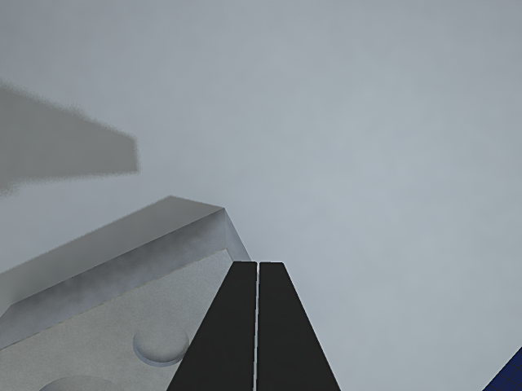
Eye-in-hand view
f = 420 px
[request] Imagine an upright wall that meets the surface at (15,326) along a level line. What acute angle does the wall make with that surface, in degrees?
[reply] Approx. 0 deg
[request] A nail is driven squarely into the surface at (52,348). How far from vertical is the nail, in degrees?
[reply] Approx. 0 deg
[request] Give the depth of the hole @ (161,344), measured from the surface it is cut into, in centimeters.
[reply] Approx. 0.3 cm
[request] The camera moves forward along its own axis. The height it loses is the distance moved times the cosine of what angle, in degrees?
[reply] Approx. 18 deg
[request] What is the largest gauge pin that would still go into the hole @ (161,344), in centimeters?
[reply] Approx. 2.4 cm
